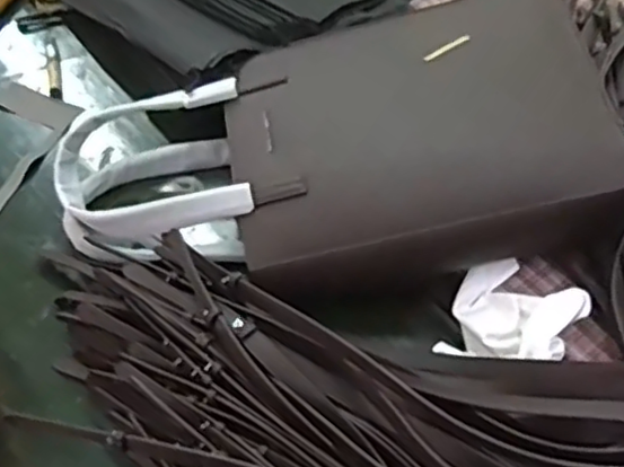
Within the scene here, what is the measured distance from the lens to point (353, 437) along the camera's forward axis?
60.4cm

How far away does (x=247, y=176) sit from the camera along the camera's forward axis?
0.722 metres

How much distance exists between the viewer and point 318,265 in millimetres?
698

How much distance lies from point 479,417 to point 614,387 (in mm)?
113

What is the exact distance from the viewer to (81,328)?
0.696m

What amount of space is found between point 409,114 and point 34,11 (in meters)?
0.565

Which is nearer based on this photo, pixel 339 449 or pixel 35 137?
pixel 339 449

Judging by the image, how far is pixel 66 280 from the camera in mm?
767

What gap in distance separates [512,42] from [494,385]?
0.347 metres

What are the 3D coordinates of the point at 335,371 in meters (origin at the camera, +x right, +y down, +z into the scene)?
(0.021, 0.125, 0.642)

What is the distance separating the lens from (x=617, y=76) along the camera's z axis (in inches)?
33.10

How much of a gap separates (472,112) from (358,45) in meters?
0.147

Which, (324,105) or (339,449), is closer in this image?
(339,449)

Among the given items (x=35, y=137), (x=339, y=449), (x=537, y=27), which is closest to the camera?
(x=339, y=449)

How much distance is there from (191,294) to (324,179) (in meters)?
0.169

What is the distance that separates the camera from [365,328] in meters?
0.774

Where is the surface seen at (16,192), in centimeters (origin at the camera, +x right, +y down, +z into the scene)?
(-33.2, -4.3, 82.7)

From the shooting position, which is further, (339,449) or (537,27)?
(537,27)

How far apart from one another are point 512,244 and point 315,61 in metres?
0.285

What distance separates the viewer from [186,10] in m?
0.910

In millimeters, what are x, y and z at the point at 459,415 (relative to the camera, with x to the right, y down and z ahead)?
(125, 155, 599)

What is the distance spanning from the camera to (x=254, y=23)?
34.62 inches

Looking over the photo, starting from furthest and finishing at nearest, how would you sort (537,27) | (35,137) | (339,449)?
(35,137) > (537,27) > (339,449)
